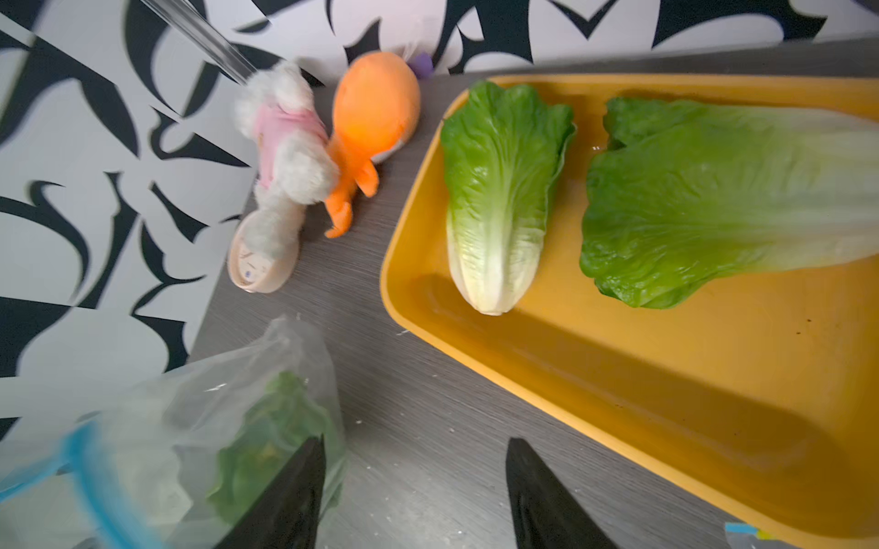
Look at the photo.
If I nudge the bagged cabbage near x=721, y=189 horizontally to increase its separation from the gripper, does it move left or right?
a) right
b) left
a)
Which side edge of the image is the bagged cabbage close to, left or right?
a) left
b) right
b)
